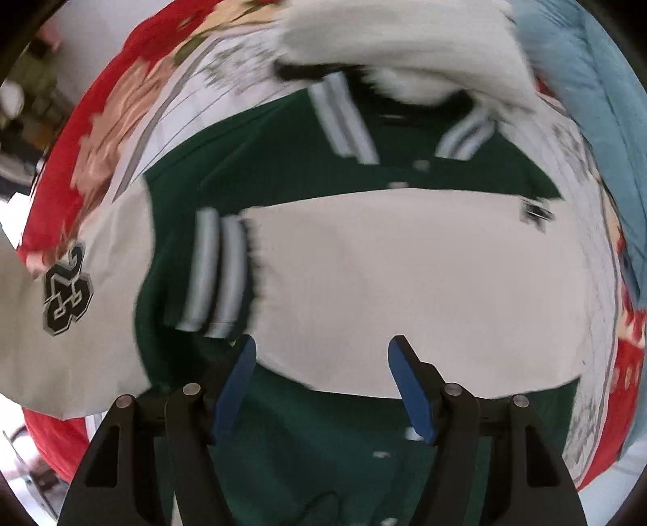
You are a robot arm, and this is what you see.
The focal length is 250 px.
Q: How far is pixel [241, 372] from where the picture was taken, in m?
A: 0.082 m.
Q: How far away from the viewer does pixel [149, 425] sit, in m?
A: 0.050 m.
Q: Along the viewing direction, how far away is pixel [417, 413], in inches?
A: 2.6 in.
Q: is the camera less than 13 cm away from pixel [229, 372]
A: Yes.
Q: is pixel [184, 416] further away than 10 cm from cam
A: No.
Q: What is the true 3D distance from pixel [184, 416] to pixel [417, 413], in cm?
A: 7.1 cm.
